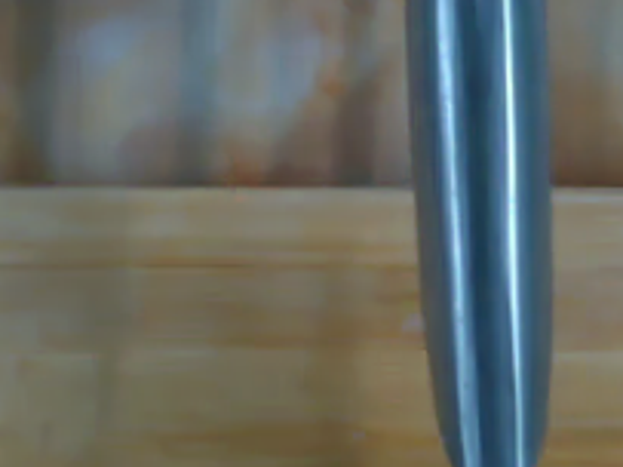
camera-to-point (x=581, y=400) distance: 0.33 metres.
depth reading for point (x=4, y=256): 0.35 metres.
Euclidean distance point (x=4, y=256) to point (x=495, y=142): 0.21 metres.
point (x=56, y=271) camera distance: 0.34 metres.
front-most of point (x=495, y=142), point (x=197, y=290): Point (x=495, y=142).
